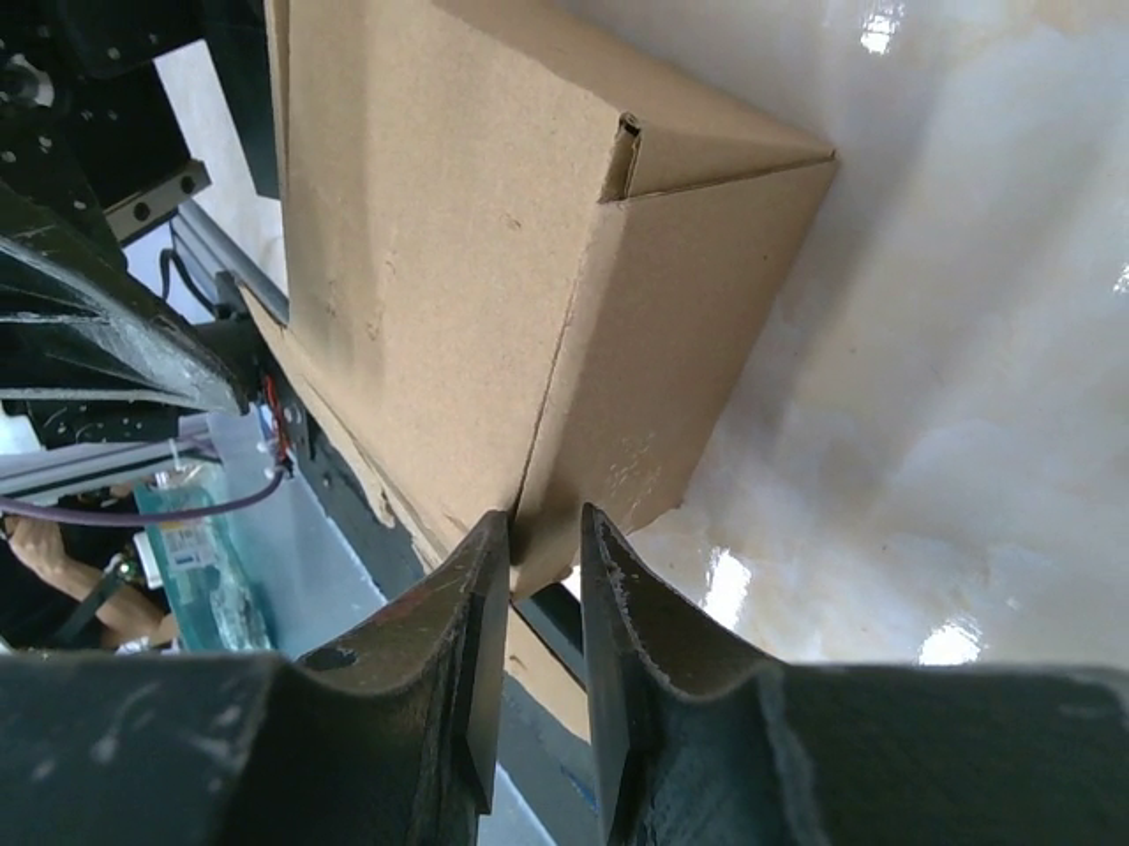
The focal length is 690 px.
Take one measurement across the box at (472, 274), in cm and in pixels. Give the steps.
Real size ≈ 12.4 cm
Edges: (284, 186), (728, 395)
Size in the image = √((728 − 284)² + (395 − 186)²) = 491 px
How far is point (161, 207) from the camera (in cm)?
22.5
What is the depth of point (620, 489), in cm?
15.8
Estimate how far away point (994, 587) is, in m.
0.128
